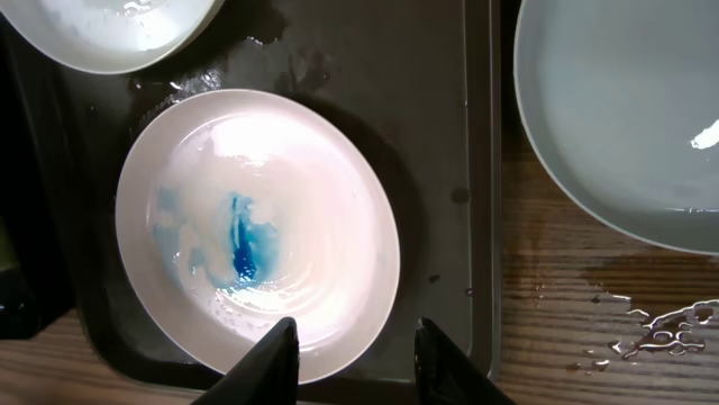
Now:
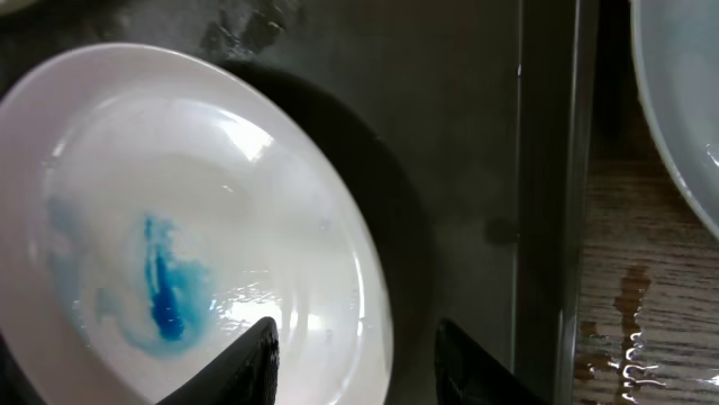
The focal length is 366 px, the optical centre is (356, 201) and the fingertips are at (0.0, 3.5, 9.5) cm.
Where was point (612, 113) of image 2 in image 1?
[517, 126]
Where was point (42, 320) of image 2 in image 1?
[152, 272]
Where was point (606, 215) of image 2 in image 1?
[517, 184]
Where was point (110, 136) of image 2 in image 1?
[209, 143]
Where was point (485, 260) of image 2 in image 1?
[453, 212]
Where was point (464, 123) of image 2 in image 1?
[436, 132]
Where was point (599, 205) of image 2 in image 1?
[512, 178]
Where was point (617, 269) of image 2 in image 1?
[526, 215]
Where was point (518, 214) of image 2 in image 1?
[469, 185]
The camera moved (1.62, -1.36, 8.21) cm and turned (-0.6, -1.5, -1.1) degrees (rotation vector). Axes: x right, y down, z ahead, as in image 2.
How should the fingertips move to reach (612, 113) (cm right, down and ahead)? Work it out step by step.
Same point in image 1: (517, 126)
Lens distortion: small
Without the rotation = (517, 126) rotated by (0.6, 1.5, 1.1) degrees = (530, 124)
Disparity in x = 530 - 612 = -82 px
Pixels from centre = 530 - 356 = 174 px
Depth = (focal length * move right - pixels from centre * move ahead) / disparity = (366 * 1.62 - 174 * 8.21) / (-82) = (592.92 - 1428.54) / (-82) = -835.62 / (-82) = 10.2 cm
Right of the camera = (x - centre x) * depth / focal length = (612 - 356) * 10.2 / 366 = 7.1 cm
Down from the camera = (y - centre y) * depth / focal length = (113 - 201) * 10.2 / 366 = -2.5 cm
From the fingertips = (right, down, depth) - fingertips = (7.1, -2.5, 10.2) - (0.0, 3.5, 9.5) = (7.1, -6.0, 0.7) cm
Is that point where the fingertips would close? no
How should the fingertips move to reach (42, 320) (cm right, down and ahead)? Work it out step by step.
Same point in image 1: (152, 272)
Lens distortion: small
Without the rotation = (152, 272) rotated by (0.6, 1.5, 1.1) degrees = (163, 263)
Disparity in x = 163 - 42 = 121 px
Pixels from centre = 163 - 356 = -193 px
Depth = (focal length * move right - pixels from centre * move ahead) / disparity = (366 * 1.62 - (-193) * 8.21) / 121 = (592.92 - (-1584.53)) / 121 = 2177.45 / 121 = 18.0 cm
Right of the camera ~ -15.7 cm
Down from the camera ~ 5.9 cm
From the fingertips = (right, down, depth) - fingertips = (-15.7, 5.9, 18.0) - (0.0, 3.5, 9.5) = (-15.7, 2.4, 8.5) cm
Is that point where the fingertips would close? no
